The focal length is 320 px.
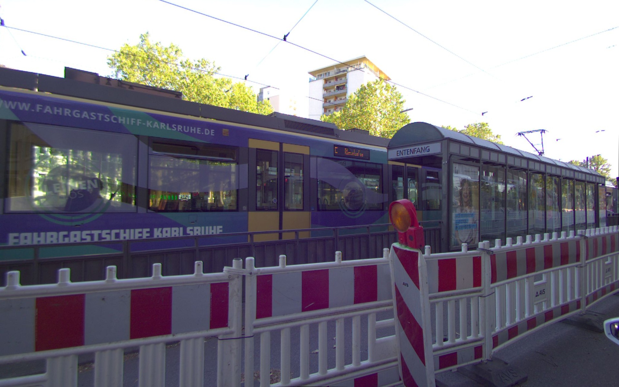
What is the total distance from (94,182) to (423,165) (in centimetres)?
846

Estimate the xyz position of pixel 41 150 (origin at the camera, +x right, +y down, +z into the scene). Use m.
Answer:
(-3.93, -0.63, 4.61)

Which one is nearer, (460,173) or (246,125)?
(246,125)

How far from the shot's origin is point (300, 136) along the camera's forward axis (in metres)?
7.28

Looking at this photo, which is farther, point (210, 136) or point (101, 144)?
point (210, 136)

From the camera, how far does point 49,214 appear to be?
4645 mm

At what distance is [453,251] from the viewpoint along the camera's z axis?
22.6ft

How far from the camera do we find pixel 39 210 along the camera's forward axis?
4.58 metres

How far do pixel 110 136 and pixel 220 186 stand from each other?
1934 mm

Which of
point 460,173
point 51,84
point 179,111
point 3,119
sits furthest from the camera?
point 460,173

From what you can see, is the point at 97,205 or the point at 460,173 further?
the point at 460,173

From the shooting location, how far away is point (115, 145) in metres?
5.16

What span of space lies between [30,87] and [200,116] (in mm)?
2444

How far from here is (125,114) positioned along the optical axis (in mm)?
5242

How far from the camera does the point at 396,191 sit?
909cm

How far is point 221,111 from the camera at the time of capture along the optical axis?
6.37 meters

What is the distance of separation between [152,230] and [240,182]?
182 cm

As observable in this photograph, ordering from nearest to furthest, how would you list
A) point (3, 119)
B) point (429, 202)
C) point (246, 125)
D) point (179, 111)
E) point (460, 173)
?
point (3, 119) < point (179, 111) < point (246, 125) < point (460, 173) < point (429, 202)

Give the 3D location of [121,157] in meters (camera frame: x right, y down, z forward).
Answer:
(-3.10, -0.60, 5.17)

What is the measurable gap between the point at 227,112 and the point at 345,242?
11.7ft

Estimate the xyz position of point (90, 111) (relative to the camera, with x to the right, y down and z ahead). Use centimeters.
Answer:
(-348, -127, 499)

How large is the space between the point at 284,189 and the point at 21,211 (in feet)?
15.1

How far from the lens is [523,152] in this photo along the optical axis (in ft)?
31.5
